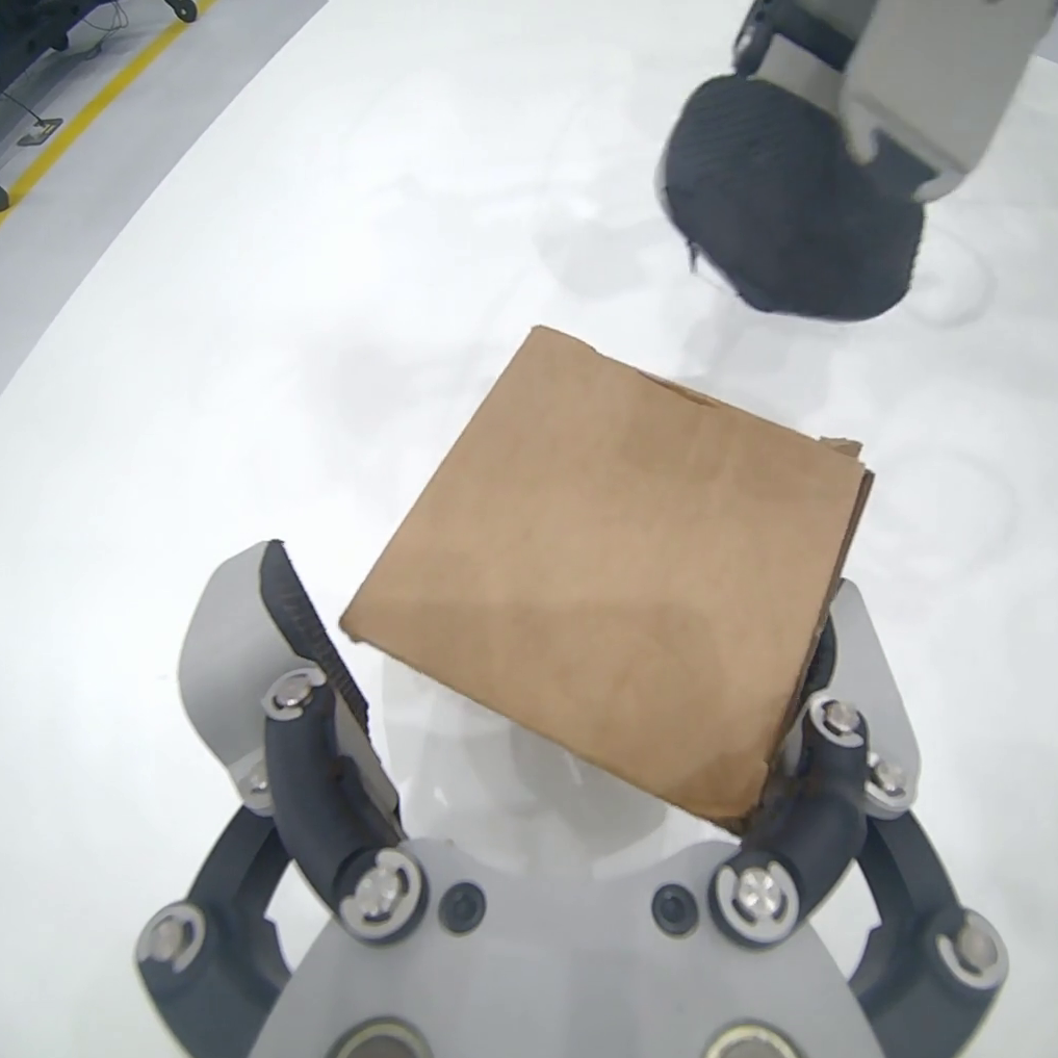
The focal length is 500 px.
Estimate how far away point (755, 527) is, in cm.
10.0
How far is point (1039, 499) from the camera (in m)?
0.198
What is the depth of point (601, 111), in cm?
27.0
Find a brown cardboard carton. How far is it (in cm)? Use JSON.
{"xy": [620, 559], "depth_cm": 9.7}
